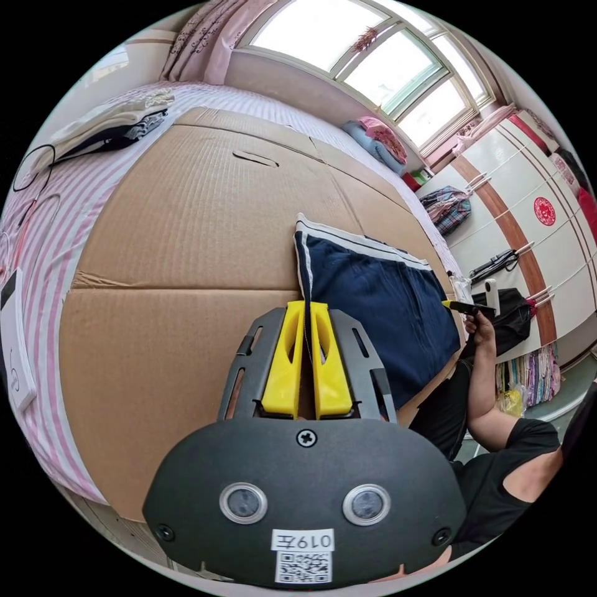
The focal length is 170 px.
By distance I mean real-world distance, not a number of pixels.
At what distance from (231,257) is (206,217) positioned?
10.6 cm

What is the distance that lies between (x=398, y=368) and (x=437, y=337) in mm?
321

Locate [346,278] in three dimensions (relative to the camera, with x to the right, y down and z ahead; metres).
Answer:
(0.101, -0.053, 0.380)

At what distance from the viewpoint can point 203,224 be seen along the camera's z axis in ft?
0.922

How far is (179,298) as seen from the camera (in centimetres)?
21.9

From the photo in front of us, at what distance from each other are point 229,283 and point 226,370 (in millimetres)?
135

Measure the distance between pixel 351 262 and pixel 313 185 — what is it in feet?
1.154

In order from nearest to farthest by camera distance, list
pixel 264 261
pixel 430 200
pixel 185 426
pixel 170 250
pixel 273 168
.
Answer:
pixel 185 426 < pixel 170 250 < pixel 264 261 < pixel 273 168 < pixel 430 200

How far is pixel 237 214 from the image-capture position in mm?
329

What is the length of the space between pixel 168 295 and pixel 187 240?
10.6 cm

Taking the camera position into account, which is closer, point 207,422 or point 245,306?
point 207,422

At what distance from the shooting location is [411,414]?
0.376 meters

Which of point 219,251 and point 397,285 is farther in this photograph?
point 397,285

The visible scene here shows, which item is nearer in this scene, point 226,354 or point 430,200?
point 226,354

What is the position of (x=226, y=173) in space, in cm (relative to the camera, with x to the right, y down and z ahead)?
(-19.9, -33.8, 36.1)

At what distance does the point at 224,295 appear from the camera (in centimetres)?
25.7

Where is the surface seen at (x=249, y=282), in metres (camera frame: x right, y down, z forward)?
(-0.089, -0.034, 0.287)

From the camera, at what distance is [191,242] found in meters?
0.258

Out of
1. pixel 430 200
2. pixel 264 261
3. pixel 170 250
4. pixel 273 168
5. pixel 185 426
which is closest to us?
pixel 185 426

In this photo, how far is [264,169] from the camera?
0.447 meters

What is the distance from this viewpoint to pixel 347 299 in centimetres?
35.4

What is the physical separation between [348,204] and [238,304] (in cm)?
58.9

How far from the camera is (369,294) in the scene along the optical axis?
0.410 m
